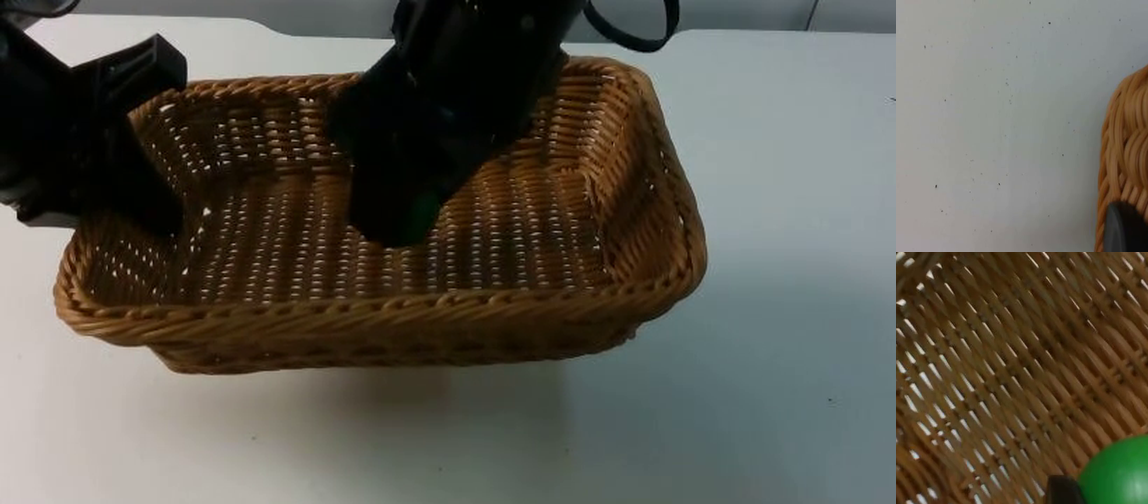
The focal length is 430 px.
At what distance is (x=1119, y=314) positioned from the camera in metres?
0.165

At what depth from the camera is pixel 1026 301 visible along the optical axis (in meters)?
0.173

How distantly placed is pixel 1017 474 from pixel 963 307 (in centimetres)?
7.2

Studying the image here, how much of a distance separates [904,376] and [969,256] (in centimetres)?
5.7

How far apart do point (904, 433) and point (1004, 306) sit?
0.067 meters

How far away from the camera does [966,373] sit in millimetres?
178

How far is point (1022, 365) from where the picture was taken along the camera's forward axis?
173 mm

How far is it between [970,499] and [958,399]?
1.63 inches

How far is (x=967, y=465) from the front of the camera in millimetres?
177

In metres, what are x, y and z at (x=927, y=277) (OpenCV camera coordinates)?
(-0.040, -0.042, 0.182)

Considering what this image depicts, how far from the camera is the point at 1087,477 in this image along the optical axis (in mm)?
117

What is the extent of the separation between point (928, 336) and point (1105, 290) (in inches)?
2.90

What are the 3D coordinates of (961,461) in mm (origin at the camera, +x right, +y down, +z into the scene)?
(-25, 35, 178)

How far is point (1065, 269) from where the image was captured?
170 mm

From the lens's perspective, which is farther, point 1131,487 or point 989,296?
point 989,296

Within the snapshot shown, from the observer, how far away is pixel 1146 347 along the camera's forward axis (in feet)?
0.531

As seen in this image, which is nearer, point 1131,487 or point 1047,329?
point 1131,487

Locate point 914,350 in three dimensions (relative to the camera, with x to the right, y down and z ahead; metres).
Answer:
(-0.046, -0.012, 0.183)

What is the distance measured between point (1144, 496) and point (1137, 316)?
0.078m

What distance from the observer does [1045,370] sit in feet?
0.563
